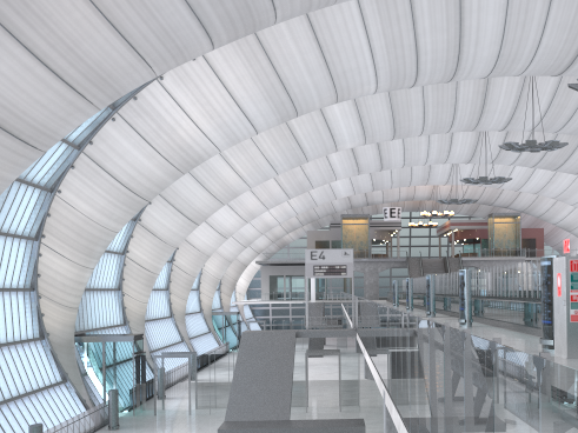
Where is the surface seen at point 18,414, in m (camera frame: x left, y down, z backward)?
(10.43, 7.71, -41.23)

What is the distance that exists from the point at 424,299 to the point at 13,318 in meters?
25.8

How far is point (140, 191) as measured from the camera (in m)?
49.4

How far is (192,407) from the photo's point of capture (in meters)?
53.2

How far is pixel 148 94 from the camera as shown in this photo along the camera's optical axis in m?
44.9

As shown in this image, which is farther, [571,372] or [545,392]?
[545,392]

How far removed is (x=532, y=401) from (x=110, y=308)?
203ft

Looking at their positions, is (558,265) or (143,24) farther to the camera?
(143,24)

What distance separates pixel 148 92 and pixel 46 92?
14706mm

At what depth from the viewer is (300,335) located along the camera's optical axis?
3238cm

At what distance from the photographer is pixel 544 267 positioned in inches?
786

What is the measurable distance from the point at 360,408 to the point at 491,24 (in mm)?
20958

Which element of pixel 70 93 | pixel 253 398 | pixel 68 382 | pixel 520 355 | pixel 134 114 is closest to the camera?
pixel 520 355

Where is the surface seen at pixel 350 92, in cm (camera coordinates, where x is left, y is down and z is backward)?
(-296, -593, -5032)

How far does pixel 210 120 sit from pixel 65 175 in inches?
265

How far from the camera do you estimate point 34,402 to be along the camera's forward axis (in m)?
44.0

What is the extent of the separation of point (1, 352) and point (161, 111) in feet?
39.5

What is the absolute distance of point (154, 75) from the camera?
111ft

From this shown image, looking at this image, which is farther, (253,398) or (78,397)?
(78,397)

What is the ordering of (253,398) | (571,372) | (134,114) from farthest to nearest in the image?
(134,114)
(253,398)
(571,372)

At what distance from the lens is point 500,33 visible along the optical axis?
46169mm

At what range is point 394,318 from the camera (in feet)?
36.4

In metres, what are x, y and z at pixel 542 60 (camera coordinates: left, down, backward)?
(-12.00, -7.41, -49.11)
